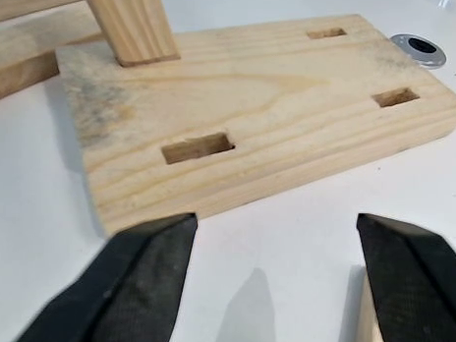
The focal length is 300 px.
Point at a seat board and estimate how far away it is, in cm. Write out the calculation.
Location: (263, 100)
Edge pixels: (79, 141), (439, 80)
Size in the image = √((439 − 79)² + (141 − 80)²) = 365 px
Actual size ≈ 23.6 cm
Distance from the camera = focal length × actual size / size in the image = 300 × 23.6 / 365 = 19.4 cm
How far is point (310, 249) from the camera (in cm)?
15.4
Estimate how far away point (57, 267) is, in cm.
13.3
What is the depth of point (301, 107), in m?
0.179
